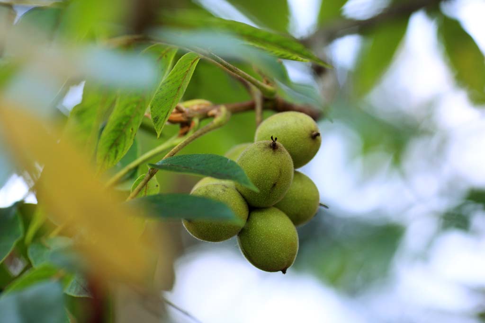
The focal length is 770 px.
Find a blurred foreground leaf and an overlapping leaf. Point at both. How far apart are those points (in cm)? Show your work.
Blurred foreground leaf: pixel (206, 167), depth ~ 46.8 cm
Overlapping leaf: pixel (184, 207), depth ~ 42.2 cm
Difference across the image ~ 2.4 cm
Depth difference = 46.8 - 42.2 = 4.6 cm
Distance = sqrt(difference across the image**2 + depth difference**2) = sqrt(2.4**2 + 4.6**2) = 5.2 cm
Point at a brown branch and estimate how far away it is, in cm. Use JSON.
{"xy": [241, 108], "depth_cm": 63.7}
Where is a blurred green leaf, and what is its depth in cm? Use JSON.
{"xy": [246, 35], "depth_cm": 56.3}
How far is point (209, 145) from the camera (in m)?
0.767
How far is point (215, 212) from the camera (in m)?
0.415
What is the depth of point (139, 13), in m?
0.722
